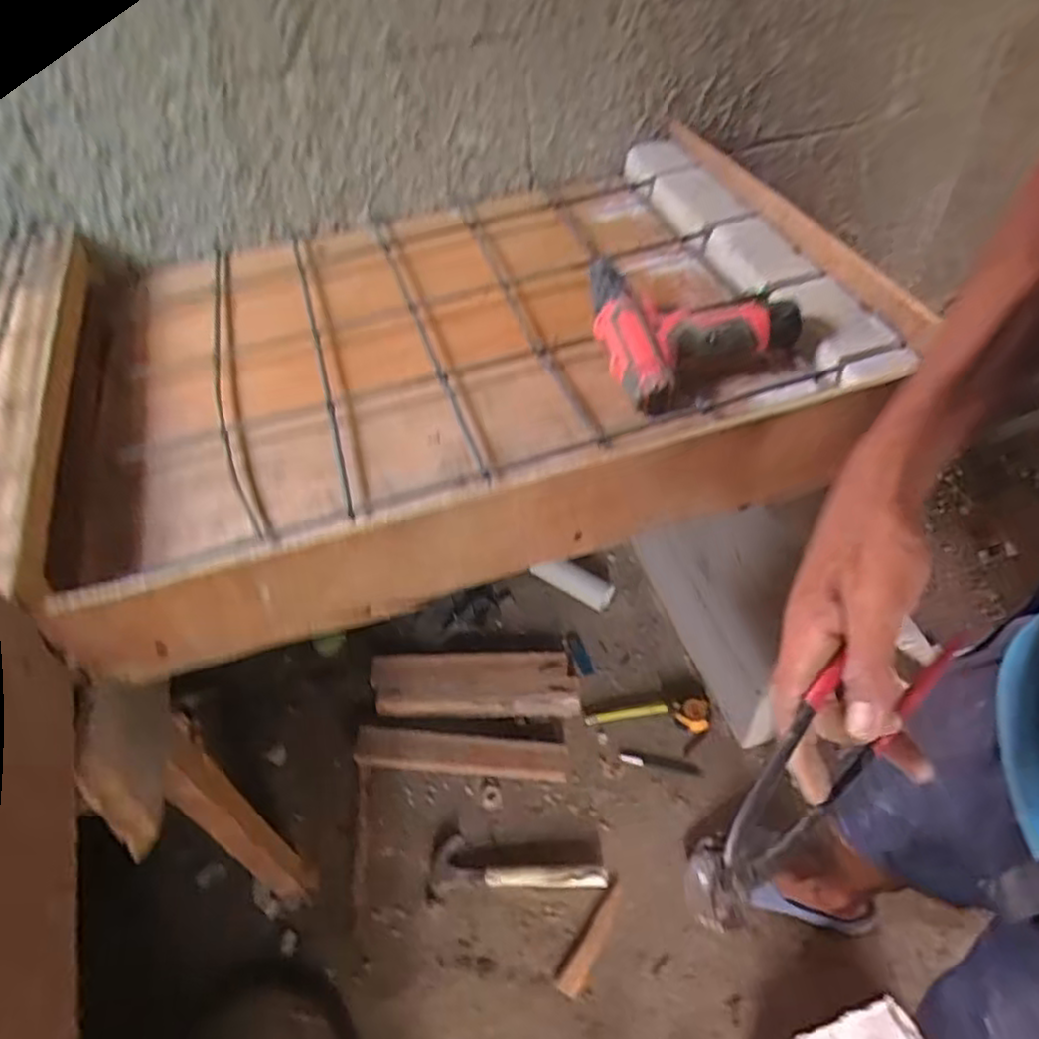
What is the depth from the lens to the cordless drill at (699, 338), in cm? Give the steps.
Opposite edges: (590, 285), (802, 332)
True span across the line of sight ≈ 21.9 cm
Apparent span = √((802 − 590)² + (332 − 285)²) = 217 px
Focal length ≈ 720 px
Distance = focal length × true span / apparent span = 720 × 21.9 / 217 = 72.7 cm
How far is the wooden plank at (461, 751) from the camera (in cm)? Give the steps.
Opposite edges: (355, 745), (570, 764)
True span across the line of sight ≈ 38.7 cm
Apparent span = √((570 − 355)² + (764 − 745)²) = 216 px
Distance = focal length × true span / apparent span = 720 × 38.7 / 216 = 129.0 cm
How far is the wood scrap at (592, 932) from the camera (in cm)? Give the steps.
Opposite edges: (619, 881), (563, 995)
True span across the line of sight ≈ 19.6 cm
Apparent span = √((619 − 563)² + (995 − 881)²) = 127 px
Distance = focal length × true span / apparent span = 720 × 19.6 / 127 = 111.1 cm
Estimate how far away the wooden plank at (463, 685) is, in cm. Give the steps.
Opposite edges: (370, 684), (579, 684)
True span across the line of sight ≈ 39.9 cm
Apparent span = 579 − 370 = 209 px
Distance = focal length × true span / apparent span = 720 × 39.9 / 209 = 137.5 cm
